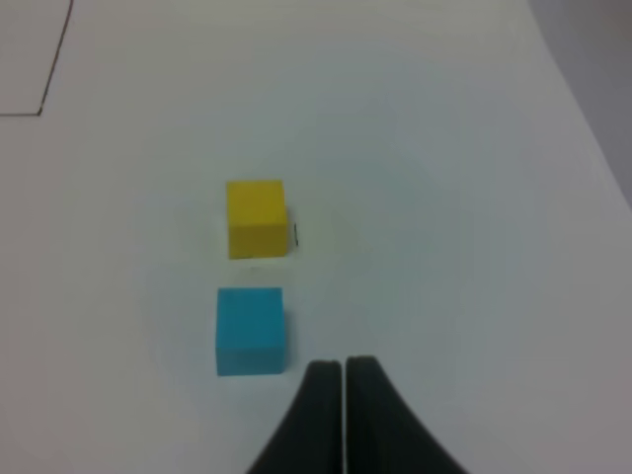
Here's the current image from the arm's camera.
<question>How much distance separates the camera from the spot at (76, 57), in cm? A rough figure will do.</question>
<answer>I'd say 53 centimetres.</answer>
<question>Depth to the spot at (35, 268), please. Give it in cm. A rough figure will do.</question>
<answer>Approximately 39 centimetres.</answer>
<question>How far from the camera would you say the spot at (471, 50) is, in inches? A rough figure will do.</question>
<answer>About 23 inches from the camera.</answer>
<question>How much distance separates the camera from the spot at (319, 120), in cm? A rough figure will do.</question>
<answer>Depth: 51 centimetres.</answer>
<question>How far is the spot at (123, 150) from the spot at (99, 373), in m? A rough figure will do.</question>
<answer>0.19 metres or so.</answer>
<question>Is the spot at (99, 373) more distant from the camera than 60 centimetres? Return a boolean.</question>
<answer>False</answer>
